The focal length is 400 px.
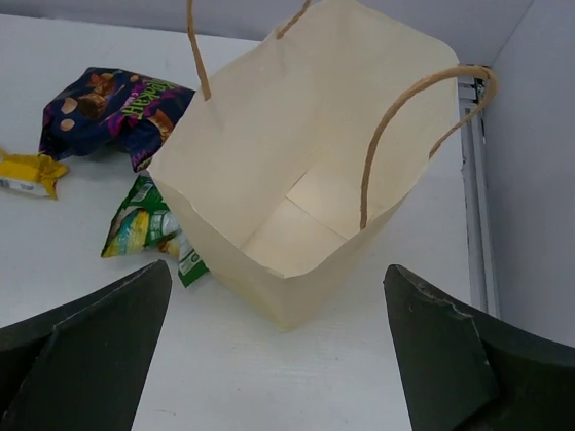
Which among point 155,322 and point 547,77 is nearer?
point 155,322

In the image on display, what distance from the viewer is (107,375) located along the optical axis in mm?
101

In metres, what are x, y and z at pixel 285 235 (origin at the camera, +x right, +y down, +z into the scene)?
(-0.002, 0.025, 0.515)

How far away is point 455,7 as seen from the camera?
0.564 m

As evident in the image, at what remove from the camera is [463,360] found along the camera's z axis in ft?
0.270

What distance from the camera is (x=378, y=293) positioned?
0.490 m

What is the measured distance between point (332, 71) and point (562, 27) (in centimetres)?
30.5

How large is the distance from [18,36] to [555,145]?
0.782 meters

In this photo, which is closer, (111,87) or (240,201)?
(240,201)

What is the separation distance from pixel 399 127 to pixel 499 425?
334mm

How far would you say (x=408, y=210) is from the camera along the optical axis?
540 mm

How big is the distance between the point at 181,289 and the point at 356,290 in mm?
213

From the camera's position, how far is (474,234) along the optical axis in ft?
1.799

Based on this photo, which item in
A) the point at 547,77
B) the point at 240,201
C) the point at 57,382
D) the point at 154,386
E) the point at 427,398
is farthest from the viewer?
the point at 547,77

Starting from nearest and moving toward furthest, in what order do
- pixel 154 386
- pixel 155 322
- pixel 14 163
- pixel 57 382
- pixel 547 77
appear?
pixel 57 382
pixel 155 322
pixel 154 386
pixel 547 77
pixel 14 163

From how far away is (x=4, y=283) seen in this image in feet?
1.595

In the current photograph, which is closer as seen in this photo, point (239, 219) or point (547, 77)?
point (239, 219)

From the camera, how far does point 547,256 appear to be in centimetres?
44.2

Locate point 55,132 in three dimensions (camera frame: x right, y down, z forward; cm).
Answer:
(-27.3, -9.8, 47.7)

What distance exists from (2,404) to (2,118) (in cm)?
65.3

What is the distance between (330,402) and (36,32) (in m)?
0.702

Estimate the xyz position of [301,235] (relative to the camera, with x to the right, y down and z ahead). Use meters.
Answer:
(0.019, 0.025, 0.515)

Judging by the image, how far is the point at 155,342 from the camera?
137mm
